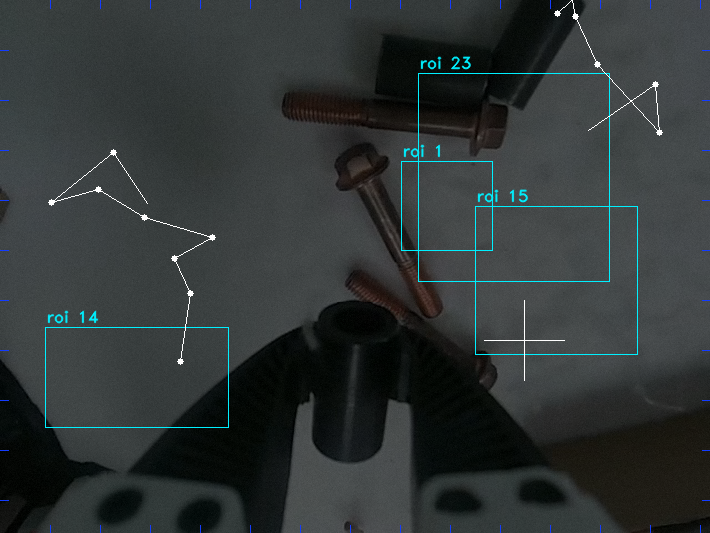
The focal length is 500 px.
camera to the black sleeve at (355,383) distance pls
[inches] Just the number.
4.6
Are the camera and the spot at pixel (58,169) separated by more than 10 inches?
Nope
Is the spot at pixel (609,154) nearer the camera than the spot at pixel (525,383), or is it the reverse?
spot at pixel (609,154)
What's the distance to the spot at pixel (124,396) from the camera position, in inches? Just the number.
9.2
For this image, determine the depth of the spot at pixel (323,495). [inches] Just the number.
10.0
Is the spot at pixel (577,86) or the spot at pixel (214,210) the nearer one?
spot at pixel (577,86)
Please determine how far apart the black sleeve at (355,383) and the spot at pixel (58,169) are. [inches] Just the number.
5.8
